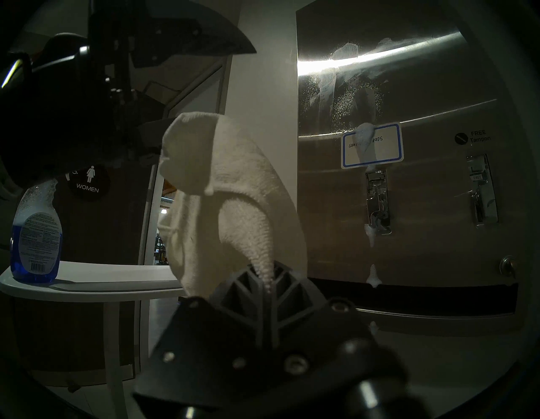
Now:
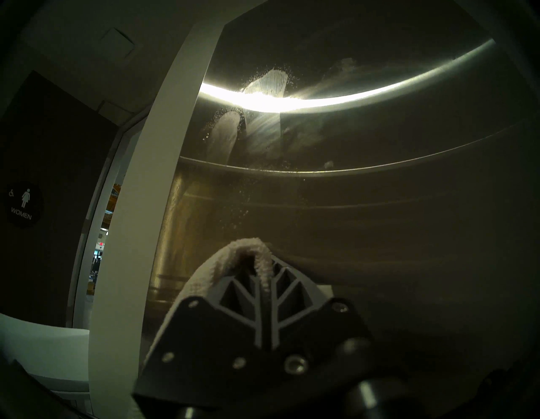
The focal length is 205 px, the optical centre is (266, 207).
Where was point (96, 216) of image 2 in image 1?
[156, 185]
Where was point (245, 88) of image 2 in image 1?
[333, 53]
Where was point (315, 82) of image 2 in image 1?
[373, 49]
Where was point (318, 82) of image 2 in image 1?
[375, 49]
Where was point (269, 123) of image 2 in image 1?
[354, 68]
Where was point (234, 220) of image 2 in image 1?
[346, 110]
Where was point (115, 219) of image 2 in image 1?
hidden
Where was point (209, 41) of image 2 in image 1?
[270, 20]
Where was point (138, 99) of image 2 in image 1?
[182, 77]
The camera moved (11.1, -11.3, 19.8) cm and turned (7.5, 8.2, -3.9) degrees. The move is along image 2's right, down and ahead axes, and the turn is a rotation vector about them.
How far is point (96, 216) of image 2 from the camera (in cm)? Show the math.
Match in image 1: (156, 185)
Lens distortion: too large to triangulate
Estimated depth: about 142.2 cm
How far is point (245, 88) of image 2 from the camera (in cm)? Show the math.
Match in image 1: (333, 53)
Lens distortion: too large to triangulate
Estimated depth: about 19.5 cm
